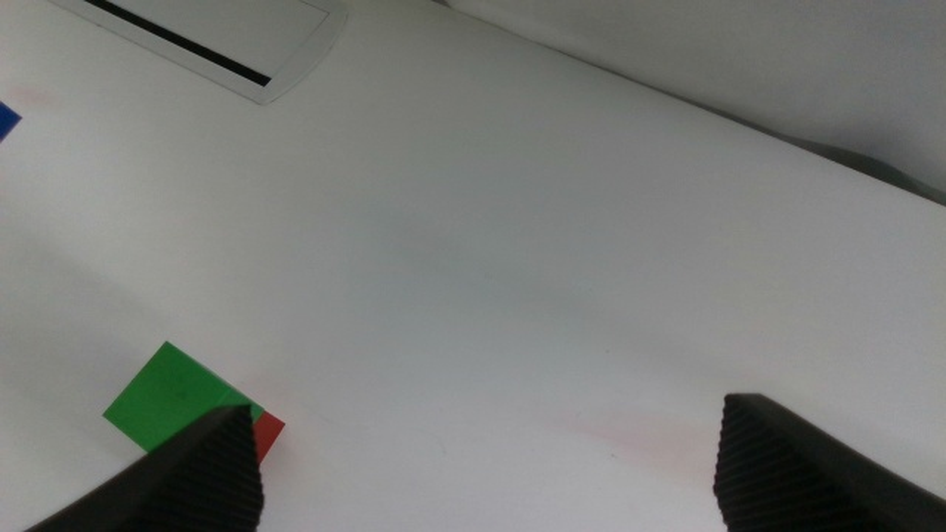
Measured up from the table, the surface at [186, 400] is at 7.4 centimetres.
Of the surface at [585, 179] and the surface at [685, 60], the surface at [685, 60] is higher.
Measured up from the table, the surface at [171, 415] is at 7.4 centimetres.
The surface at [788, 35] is 7.8 centimetres above the table.
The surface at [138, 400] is 7.3 centimetres above the table.
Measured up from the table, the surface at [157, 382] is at 7.3 centimetres.
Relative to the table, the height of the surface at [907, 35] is 10.7 centimetres.
